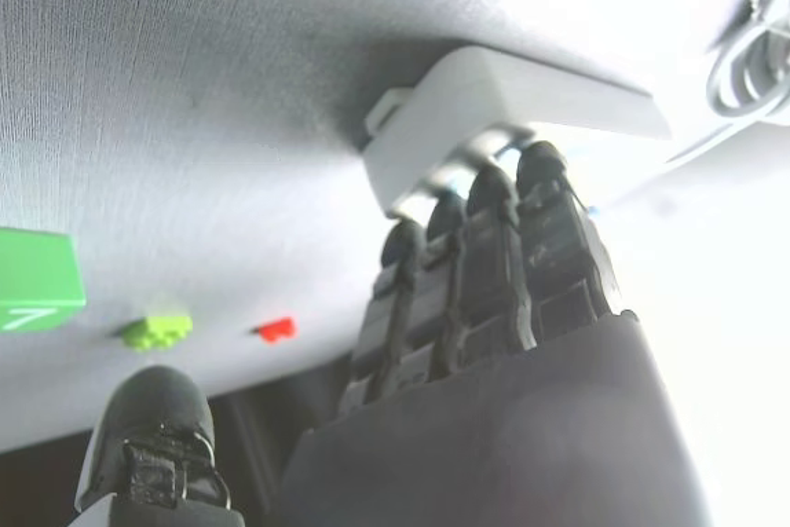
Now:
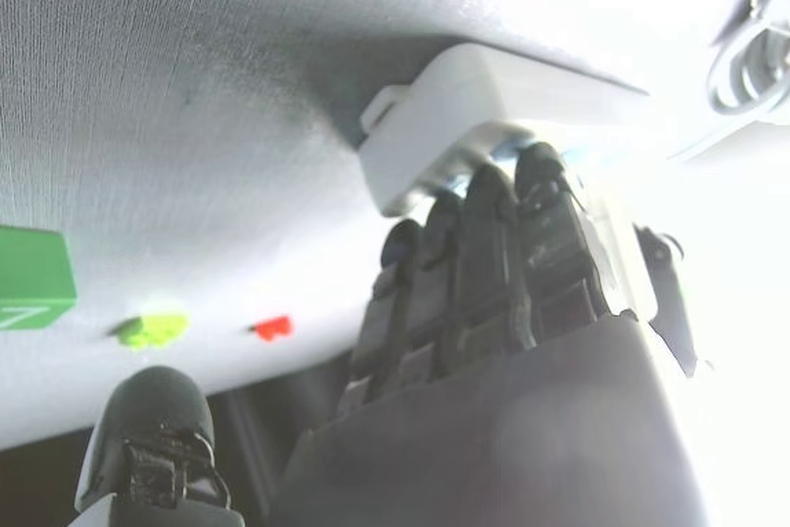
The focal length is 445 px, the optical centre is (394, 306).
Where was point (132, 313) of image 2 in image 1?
[138, 314]
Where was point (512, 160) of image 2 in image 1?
[514, 160]
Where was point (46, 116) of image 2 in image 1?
[55, 119]
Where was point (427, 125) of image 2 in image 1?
[430, 128]
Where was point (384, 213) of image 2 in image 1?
[388, 215]
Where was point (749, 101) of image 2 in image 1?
[751, 102]
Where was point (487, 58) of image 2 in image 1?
[490, 60]
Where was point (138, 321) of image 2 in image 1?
[143, 322]
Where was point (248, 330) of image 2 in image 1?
[251, 332]
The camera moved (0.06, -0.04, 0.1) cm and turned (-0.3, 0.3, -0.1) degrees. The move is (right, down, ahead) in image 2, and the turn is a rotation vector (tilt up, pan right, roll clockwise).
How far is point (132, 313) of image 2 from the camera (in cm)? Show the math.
Same point in image 1: (138, 314)
Lens distortion: small
With the camera's turn undone = (138, 314) rotated by (0.3, -0.3, 0.1) degrees = (135, 311)
Parallax in x = 135 - 132 = 3 px, too small to triangulate
Depth by eye: about 24.9 cm
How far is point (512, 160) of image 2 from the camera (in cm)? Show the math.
Same point in image 1: (514, 160)
Lens distortion: small
With the camera's turn undone = (514, 160) rotated by (0.3, -0.3, 0.1) degrees = (512, 158)
Parallax in y = 158 - 160 = -2 px, too small to triangulate
Depth by eye: about 13.7 cm
